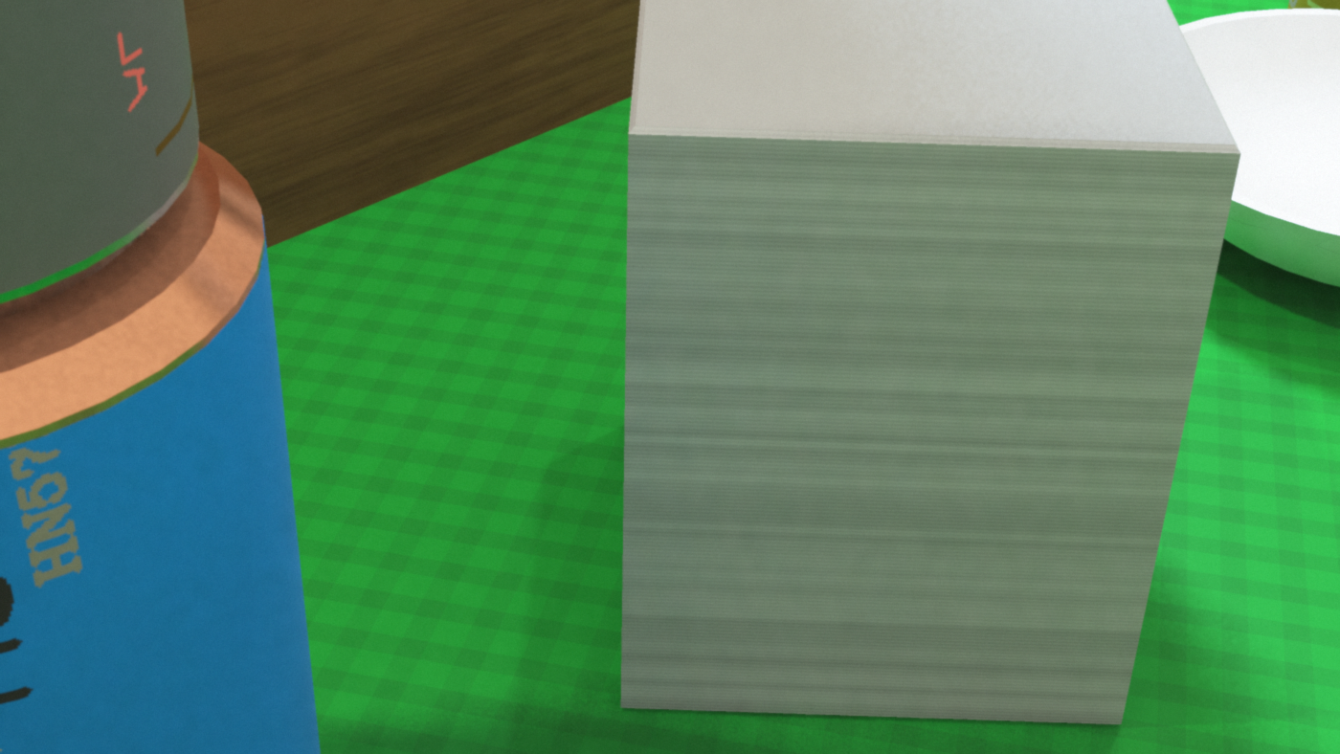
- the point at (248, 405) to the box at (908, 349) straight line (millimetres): 97
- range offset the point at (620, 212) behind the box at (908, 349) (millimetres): 168
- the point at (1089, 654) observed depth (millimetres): 284
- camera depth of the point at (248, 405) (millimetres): 193
